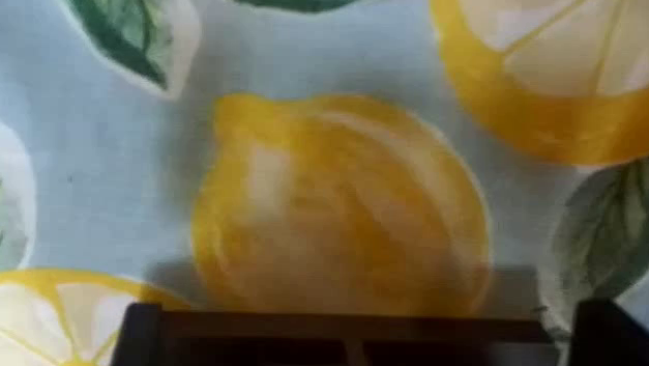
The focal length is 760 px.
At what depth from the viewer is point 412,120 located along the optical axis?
0.16 meters

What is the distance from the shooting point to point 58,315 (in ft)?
0.57

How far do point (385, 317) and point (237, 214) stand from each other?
0.05 metres

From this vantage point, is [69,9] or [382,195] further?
[382,195]

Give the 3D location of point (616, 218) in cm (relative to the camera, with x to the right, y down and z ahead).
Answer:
(6.5, 0.8, 18.1)

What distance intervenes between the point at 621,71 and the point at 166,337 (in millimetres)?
109

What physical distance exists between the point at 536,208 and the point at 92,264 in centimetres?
10.1

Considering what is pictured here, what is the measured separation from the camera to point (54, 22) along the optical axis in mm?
138

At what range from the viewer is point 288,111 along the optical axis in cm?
15.5

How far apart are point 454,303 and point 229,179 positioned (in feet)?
0.21

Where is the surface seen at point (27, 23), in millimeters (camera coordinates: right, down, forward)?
(-55, -30, 137)

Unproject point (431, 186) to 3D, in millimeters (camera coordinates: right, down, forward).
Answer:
(23, 1, 169)

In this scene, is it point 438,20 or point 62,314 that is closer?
point 438,20

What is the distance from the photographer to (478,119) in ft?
0.53

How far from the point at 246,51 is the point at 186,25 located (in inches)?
0.49

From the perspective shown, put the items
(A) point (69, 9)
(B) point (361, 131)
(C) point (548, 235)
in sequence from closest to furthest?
1. (A) point (69, 9)
2. (B) point (361, 131)
3. (C) point (548, 235)

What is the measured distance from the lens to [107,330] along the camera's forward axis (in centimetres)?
17.7

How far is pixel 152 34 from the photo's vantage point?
14.3 centimetres

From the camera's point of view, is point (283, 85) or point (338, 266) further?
point (338, 266)

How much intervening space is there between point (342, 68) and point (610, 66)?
5.3 cm

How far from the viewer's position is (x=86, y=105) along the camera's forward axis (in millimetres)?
147

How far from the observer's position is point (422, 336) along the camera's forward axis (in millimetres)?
178

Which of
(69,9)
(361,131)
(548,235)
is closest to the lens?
(69,9)
